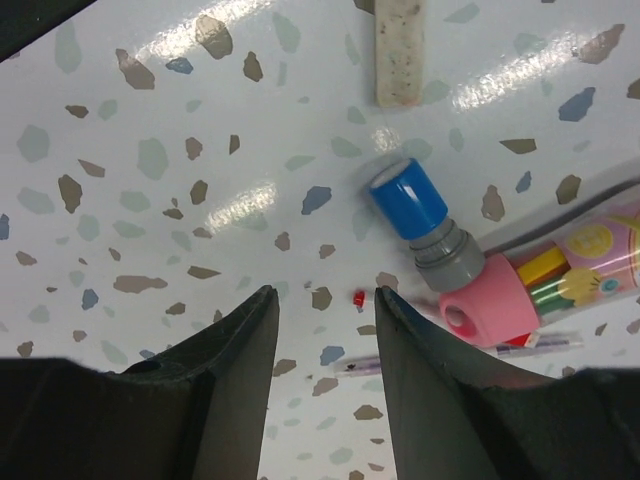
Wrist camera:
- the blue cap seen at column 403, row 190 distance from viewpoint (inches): 7.0
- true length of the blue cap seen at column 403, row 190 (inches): 1.4
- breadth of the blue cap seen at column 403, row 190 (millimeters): 26
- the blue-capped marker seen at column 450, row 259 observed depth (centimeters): 18.8
